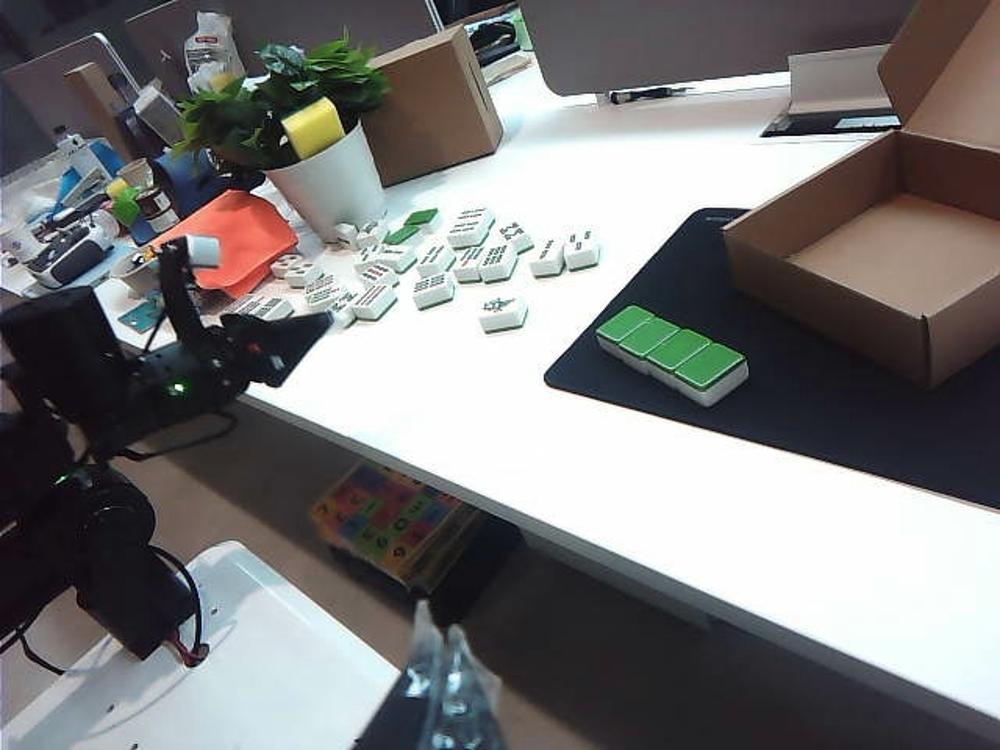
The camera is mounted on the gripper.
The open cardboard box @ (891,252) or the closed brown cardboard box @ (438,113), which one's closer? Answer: open cardboard box
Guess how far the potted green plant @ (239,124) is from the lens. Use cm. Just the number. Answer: 100.7
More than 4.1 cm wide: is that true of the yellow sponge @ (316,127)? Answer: Yes
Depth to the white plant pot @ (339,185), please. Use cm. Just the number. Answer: 104.4
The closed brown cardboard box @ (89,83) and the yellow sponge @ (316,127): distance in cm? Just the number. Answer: 116.8
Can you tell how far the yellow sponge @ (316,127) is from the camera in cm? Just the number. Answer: 99.2
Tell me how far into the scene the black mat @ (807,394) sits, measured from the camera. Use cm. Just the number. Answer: 50.7
